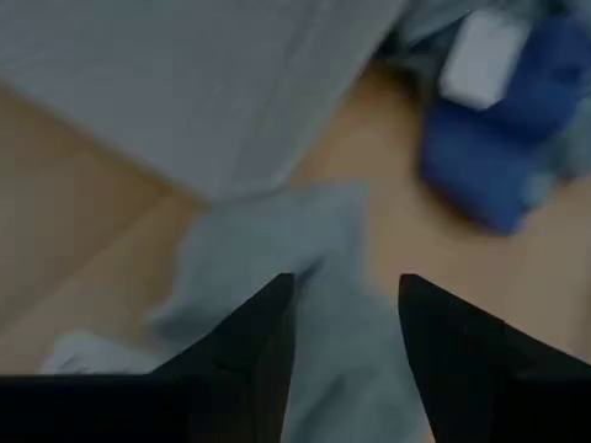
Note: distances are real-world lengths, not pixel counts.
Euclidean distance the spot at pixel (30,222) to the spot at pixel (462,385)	16.1 cm
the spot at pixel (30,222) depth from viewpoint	15.7 cm
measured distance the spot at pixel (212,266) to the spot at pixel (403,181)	12.1 cm
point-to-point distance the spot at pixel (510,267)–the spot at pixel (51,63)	26.0 cm
